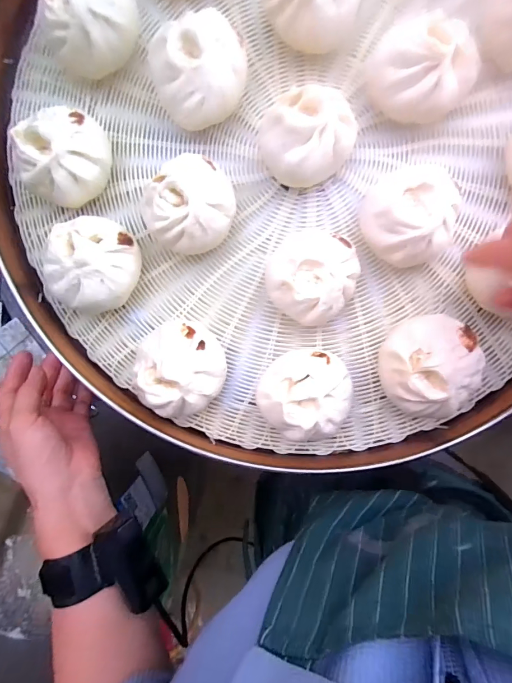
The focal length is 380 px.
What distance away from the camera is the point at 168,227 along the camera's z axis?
266 millimetres

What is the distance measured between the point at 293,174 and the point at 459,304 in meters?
0.164

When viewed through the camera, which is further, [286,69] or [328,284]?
[286,69]

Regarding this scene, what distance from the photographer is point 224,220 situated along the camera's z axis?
27.6 cm

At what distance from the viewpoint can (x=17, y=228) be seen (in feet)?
1.003

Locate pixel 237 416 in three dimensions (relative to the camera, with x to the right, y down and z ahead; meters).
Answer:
(-0.015, 0.063, 0.318)

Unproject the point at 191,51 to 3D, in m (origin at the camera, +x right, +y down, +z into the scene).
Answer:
(-0.045, -0.199, 0.259)

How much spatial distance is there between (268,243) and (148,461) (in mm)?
525

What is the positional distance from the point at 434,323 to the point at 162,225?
0.206 meters

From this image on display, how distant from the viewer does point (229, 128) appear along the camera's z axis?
0.983 feet

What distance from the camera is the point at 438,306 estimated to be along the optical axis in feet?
0.996

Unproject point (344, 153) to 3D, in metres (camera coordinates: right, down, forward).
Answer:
(0.063, -0.134, 0.272)

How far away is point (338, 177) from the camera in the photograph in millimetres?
298

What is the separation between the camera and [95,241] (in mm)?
269

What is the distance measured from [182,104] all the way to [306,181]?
102 mm

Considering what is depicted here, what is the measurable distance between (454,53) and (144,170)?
232mm

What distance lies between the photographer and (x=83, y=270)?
0.866 feet

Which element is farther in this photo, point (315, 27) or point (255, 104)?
point (255, 104)

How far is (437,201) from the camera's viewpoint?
0.261 metres

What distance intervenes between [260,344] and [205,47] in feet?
0.694

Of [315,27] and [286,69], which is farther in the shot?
[286,69]
